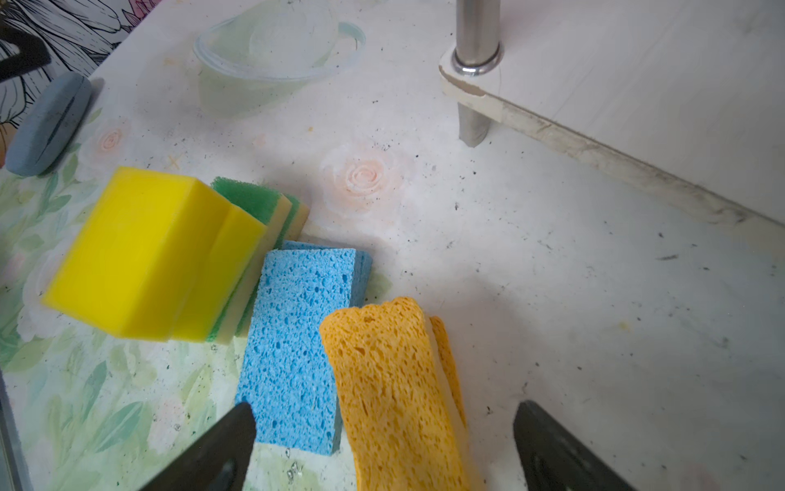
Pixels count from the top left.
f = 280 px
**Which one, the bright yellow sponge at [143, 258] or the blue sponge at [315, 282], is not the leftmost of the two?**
the blue sponge

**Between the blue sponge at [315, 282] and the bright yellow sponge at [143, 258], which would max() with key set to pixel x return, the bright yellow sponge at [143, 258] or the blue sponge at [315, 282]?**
the blue sponge

